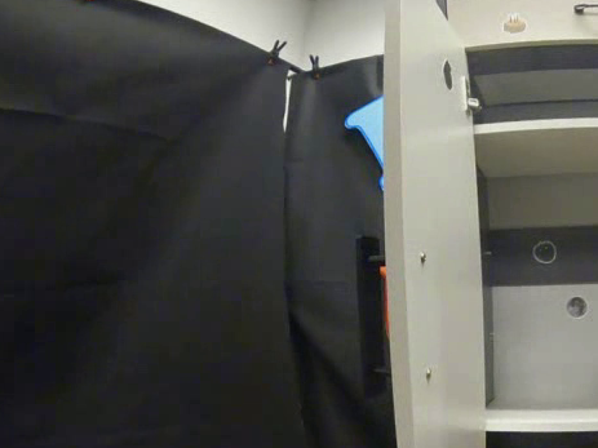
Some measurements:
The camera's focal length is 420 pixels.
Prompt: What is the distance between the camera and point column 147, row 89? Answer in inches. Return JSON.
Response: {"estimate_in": 35.0}

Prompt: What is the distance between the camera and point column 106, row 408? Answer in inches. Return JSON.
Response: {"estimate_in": 27.4}

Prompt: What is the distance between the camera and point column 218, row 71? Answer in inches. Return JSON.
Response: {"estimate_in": 40.8}

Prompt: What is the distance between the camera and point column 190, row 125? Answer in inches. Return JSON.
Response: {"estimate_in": 38.2}

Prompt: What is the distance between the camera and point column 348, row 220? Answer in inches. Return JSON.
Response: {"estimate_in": 42.6}

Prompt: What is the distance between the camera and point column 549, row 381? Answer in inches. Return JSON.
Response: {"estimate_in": 23.4}

